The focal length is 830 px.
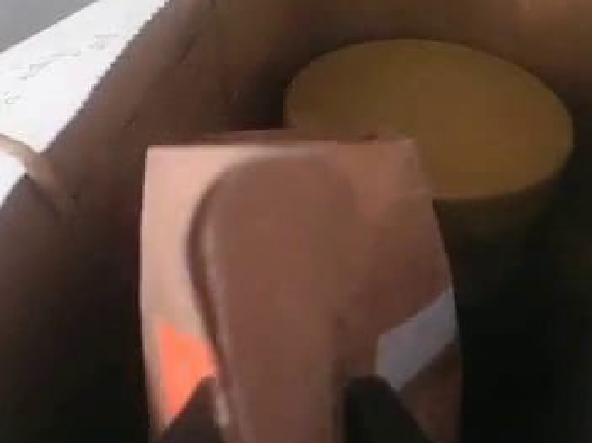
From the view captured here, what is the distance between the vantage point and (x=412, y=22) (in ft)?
0.99

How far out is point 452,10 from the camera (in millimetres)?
295

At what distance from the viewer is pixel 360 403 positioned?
0.350 ft

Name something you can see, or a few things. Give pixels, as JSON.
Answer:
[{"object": "brown pouch", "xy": [301, 255]}, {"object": "brown paper bag", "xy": [49, 305]}]

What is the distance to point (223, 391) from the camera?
102mm

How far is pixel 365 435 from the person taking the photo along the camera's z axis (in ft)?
0.33

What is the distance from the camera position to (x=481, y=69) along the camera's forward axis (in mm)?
282

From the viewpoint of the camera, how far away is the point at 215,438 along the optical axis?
9.9 cm
